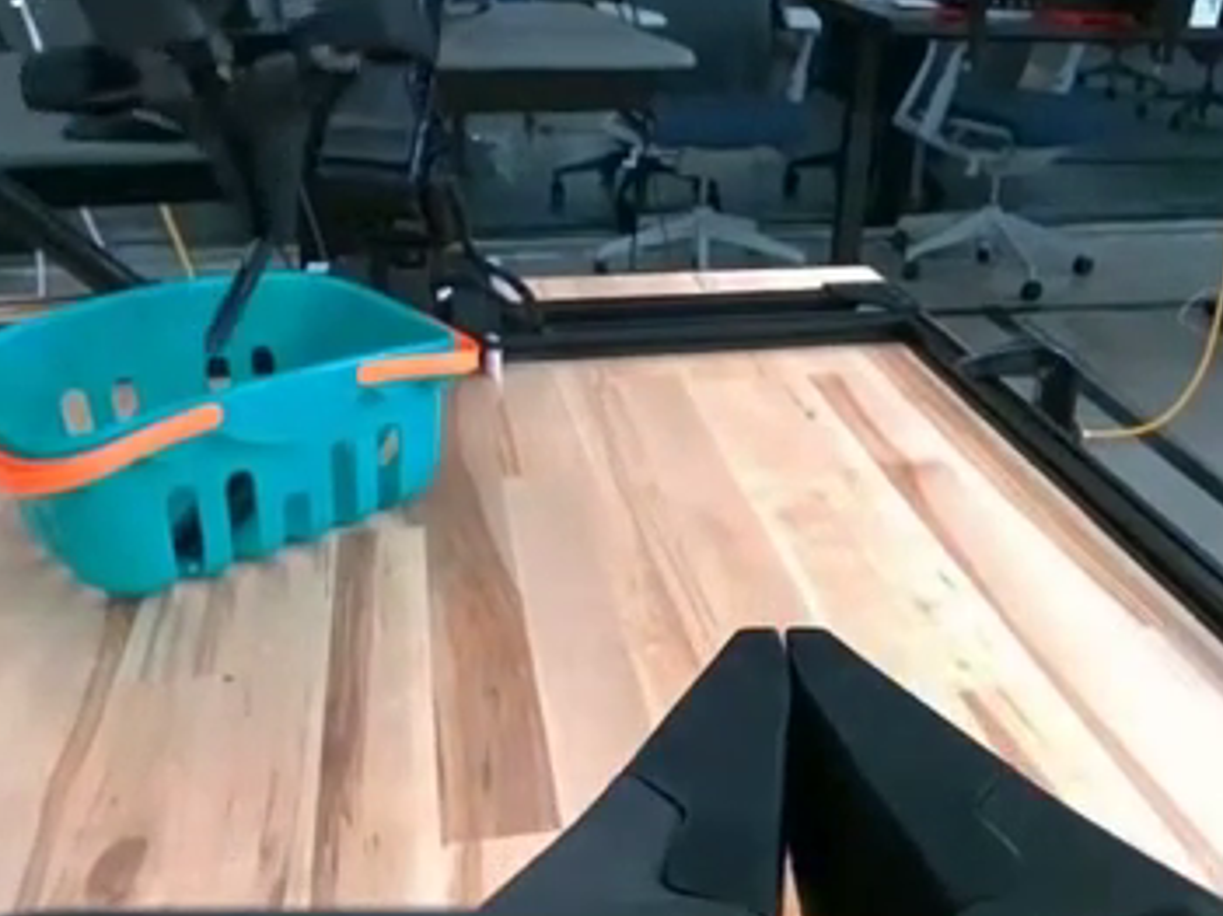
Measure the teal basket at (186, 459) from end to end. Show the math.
Physical span ≈ 22.3 cm
Edges: (5, 489), (449, 330)
Apparent span = √((449 - 5)² + (489 - 330)²) = 472 px
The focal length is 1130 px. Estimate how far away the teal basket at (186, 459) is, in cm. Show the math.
Distance from the camera = focal length × physical span / apparent span = 1130 × 22.3 / 472 = 53.4 cm
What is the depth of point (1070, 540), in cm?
61.6
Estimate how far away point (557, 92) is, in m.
1.16
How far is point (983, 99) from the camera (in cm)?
347.7
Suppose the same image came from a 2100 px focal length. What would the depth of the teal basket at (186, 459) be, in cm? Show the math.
Distance from the camera = focal length × physical span / apparent span = 2100 × 22.3 / 472 = 99.2 cm
